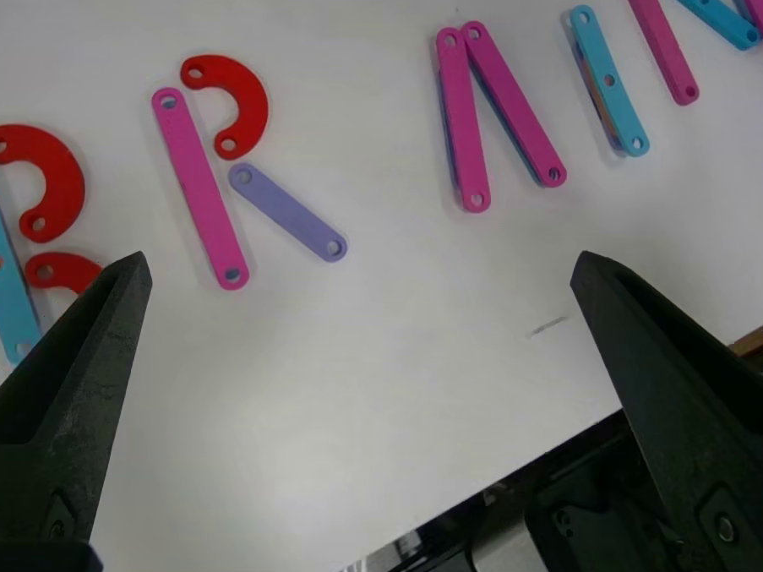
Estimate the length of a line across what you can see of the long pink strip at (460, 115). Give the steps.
Actual size ≈ 13.1 cm
Edges: (446, 28), (477, 212)
Size in pixels = sqrt((477 - 446)^2 + (212 - 28)^2) = 187 px
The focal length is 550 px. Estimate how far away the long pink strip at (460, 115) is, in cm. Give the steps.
Distance = focal length * actual size / size in pixels = 550 * 13.1 / 187 = 38.5 cm
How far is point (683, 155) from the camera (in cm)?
40.9
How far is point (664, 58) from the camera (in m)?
0.409
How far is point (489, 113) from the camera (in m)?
0.382
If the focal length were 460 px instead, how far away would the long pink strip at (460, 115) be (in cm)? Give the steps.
Distance = focal length * actual size / size in pixels = 460 * 13.1 / 187 = 32.2 cm
